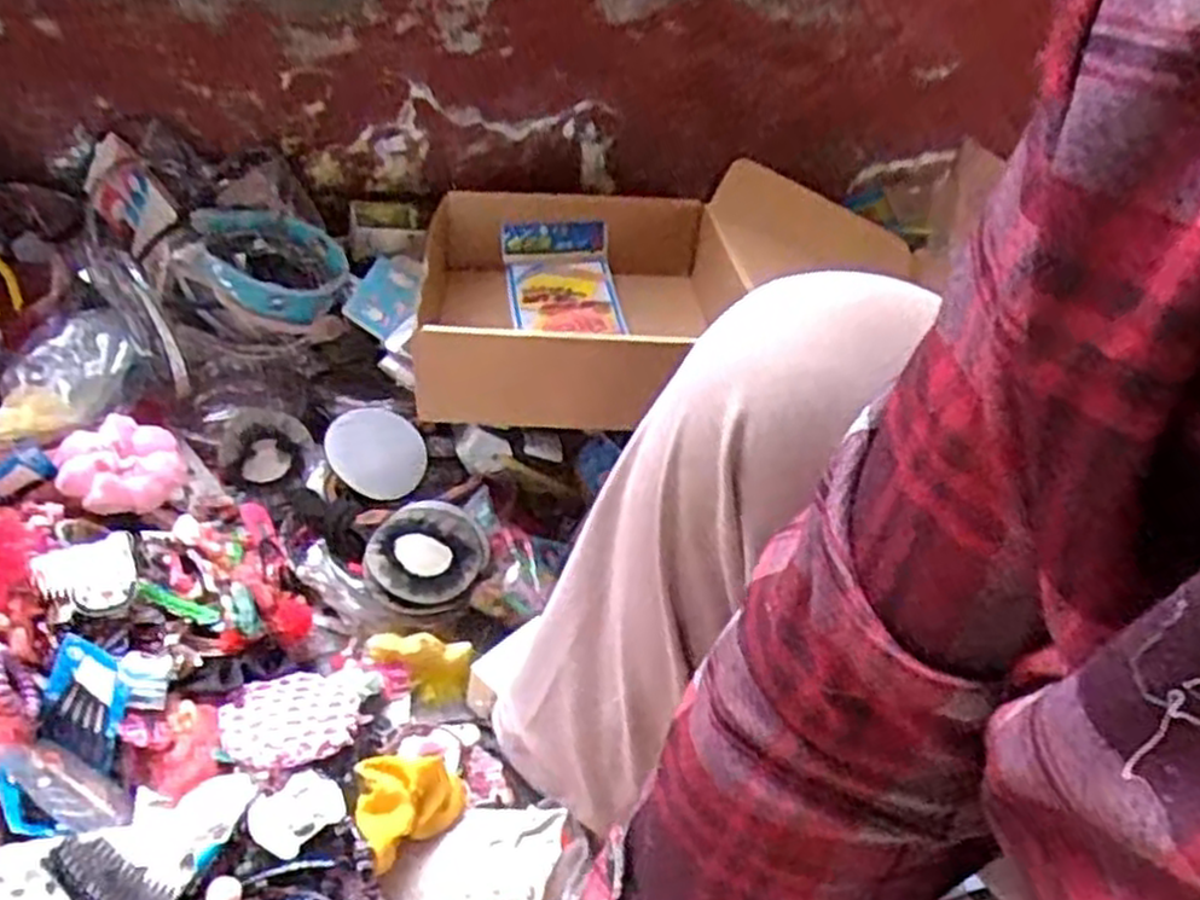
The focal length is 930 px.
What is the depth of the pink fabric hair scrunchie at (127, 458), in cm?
79.7
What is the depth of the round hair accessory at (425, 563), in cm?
78.8
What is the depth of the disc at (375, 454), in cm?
85.1
